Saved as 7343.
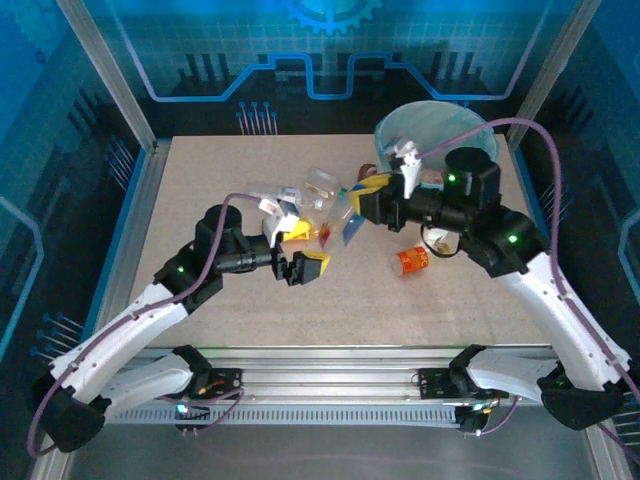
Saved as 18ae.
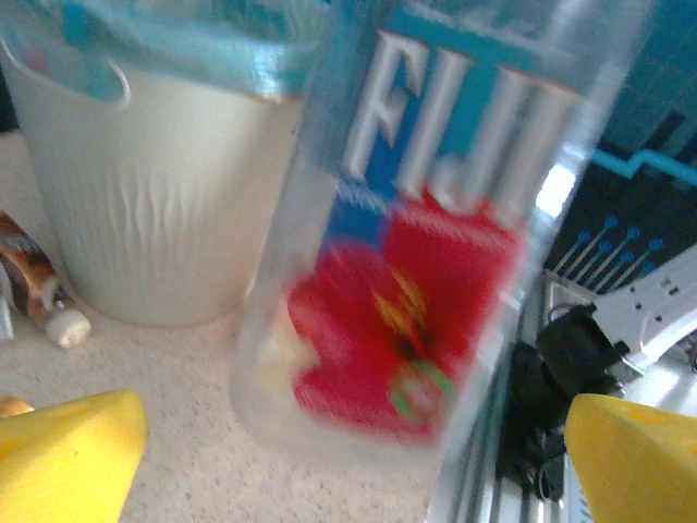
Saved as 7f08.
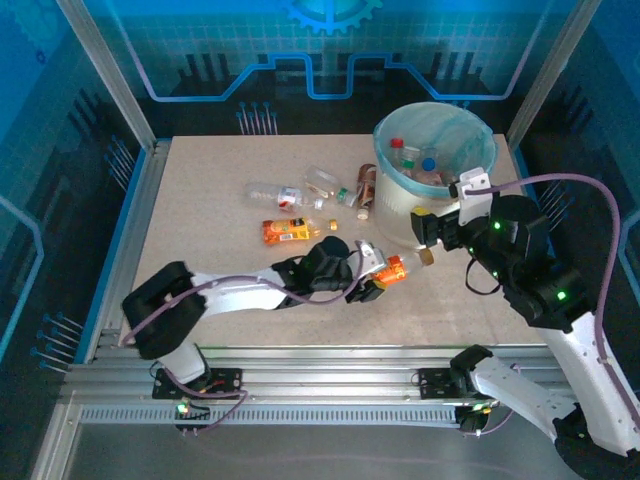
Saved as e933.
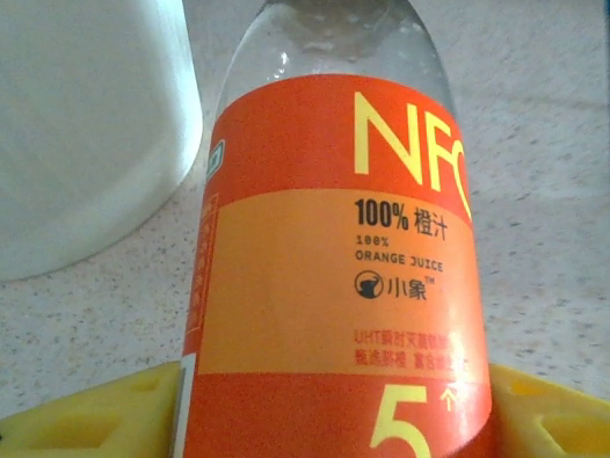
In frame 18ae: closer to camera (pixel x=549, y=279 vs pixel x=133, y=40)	pixel x=133, y=40
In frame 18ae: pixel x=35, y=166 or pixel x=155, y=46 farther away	pixel x=35, y=166
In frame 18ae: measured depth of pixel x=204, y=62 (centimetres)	23.4
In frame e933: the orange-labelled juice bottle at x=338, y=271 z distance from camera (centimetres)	7.1
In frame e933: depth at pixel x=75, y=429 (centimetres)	7.3
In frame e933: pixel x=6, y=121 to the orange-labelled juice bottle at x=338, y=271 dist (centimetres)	15.1
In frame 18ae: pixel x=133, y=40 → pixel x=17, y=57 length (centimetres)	9.3
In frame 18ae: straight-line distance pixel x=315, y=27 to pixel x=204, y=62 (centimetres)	20.6
